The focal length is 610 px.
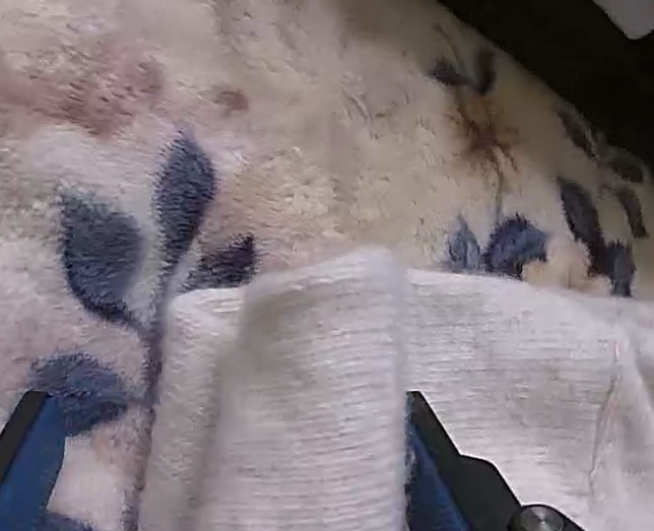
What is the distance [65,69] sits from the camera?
0.377ft

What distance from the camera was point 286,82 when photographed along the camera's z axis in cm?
14.2

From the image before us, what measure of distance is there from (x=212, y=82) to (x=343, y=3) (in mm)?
48

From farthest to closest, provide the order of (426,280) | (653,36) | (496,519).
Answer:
(653,36) > (426,280) > (496,519)

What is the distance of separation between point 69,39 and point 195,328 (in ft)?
0.23

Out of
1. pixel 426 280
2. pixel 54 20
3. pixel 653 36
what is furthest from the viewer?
pixel 653 36

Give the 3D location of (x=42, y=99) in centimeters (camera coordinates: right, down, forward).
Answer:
(-5.8, -3.5, 11.2)

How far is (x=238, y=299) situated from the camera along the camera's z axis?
124 millimetres

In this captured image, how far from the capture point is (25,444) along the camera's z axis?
0.09 m

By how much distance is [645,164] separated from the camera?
0.692ft

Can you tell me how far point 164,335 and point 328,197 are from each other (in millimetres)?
50

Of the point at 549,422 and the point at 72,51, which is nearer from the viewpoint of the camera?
the point at 72,51

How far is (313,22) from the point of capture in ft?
0.49

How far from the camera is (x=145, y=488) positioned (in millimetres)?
113

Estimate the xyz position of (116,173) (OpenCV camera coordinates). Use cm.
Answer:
(-4.3, -1.9, 11.8)

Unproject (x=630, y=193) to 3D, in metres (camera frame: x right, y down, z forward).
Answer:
(0.117, -0.025, 0.208)

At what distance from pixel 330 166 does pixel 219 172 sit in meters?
0.03

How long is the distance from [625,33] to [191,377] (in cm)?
17.0

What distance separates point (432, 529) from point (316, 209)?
0.07 meters

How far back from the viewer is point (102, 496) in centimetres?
10.8

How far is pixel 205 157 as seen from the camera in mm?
129

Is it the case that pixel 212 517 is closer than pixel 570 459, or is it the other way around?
pixel 212 517
